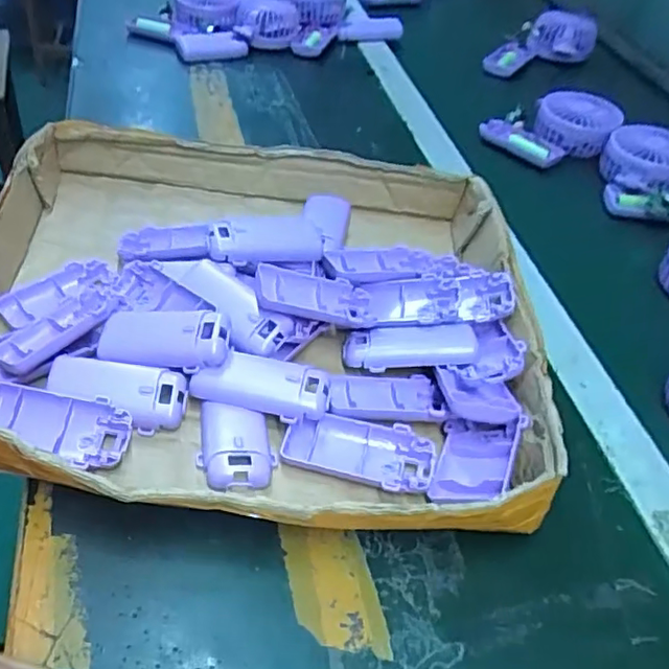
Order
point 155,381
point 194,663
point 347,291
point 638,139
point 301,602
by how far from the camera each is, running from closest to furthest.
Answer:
point 194,663, point 301,602, point 155,381, point 347,291, point 638,139

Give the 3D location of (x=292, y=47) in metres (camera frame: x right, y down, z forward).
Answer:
(-0.072, -0.417, 0.943)

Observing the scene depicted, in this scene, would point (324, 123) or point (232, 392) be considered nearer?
point (232, 392)

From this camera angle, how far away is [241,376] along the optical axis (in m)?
0.414

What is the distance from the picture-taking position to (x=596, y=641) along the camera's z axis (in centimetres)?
36.4

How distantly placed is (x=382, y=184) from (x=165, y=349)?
0.308m

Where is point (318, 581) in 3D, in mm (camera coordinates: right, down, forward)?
(-11, 147, 350)

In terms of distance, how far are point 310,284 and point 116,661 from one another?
301 mm

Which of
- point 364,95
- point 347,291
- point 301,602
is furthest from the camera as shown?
point 364,95

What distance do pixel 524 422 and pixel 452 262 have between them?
19.6 centimetres

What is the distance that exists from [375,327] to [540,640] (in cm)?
23.6

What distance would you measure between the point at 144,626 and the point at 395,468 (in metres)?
0.183

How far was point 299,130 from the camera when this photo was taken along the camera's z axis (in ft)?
2.668

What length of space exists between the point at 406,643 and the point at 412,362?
7.68 inches

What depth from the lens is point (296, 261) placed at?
0.508 m

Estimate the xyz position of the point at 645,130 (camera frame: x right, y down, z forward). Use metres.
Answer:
(0.336, -0.222, 0.780)

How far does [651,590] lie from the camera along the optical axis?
15.60 inches

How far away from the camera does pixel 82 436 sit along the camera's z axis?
368 millimetres

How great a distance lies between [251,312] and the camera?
0.446 metres

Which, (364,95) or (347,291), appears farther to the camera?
(364,95)

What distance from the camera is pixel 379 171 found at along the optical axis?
61.7 centimetres

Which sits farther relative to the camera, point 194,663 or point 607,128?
point 607,128

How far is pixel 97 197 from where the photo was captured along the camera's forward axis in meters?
0.561
